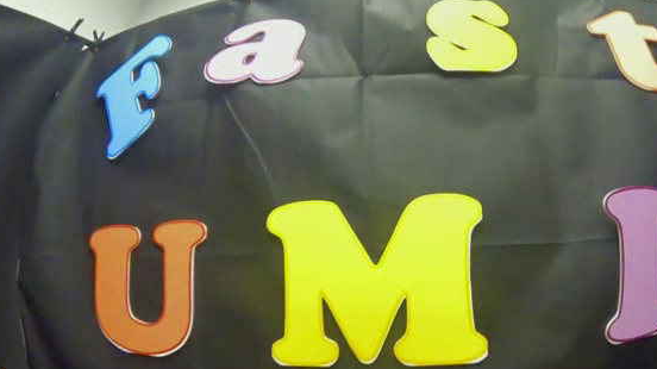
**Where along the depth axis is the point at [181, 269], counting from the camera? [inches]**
Looks like 26.6 in.

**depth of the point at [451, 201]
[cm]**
60.5 cm, roughly.

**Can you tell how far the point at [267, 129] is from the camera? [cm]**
Roughly 74.5 cm from the viewpoint.

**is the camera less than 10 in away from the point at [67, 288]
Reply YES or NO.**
NO

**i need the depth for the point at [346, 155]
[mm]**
The point at [346, 155] sits about 686 mm away.

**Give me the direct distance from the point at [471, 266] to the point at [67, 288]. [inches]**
Looks like 34.7 in.

